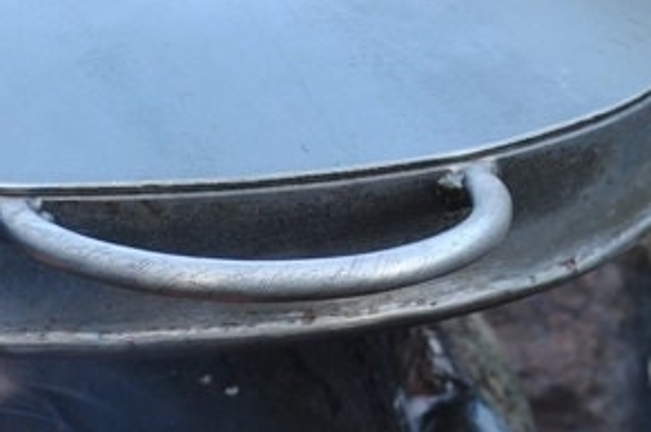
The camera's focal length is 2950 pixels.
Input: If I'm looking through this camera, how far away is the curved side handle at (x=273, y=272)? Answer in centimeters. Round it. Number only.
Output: 91
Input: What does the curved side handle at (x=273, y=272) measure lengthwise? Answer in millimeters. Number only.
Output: 150
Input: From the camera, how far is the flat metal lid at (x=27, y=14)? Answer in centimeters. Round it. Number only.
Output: 101
